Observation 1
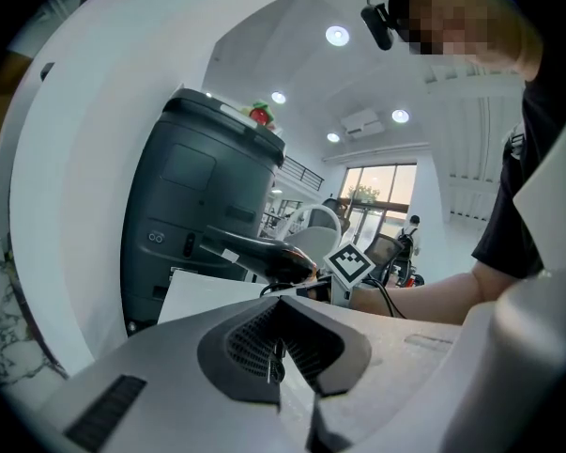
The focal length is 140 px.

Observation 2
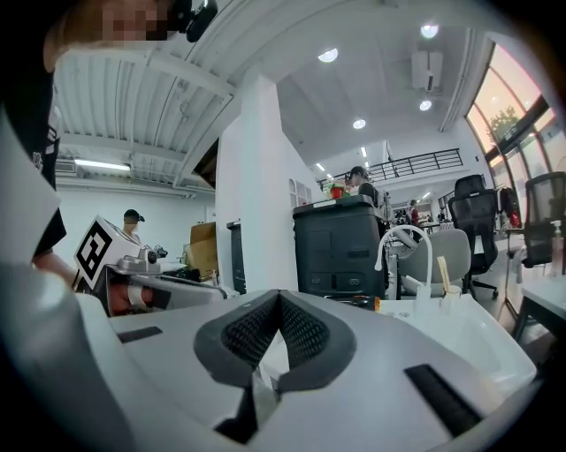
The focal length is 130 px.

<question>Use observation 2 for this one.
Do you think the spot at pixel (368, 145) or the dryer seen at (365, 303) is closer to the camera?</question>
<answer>dryer seen at (365, 303)</answer>
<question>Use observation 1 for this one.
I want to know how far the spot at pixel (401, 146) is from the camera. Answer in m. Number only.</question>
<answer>3.65</answer>
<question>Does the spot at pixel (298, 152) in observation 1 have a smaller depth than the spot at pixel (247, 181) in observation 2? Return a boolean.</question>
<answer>false</answer>
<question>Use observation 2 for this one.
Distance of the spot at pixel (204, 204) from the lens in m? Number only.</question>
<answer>3.98</answer>
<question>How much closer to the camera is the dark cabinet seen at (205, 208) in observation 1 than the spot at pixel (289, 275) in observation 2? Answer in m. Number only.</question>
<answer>0.32</answer>
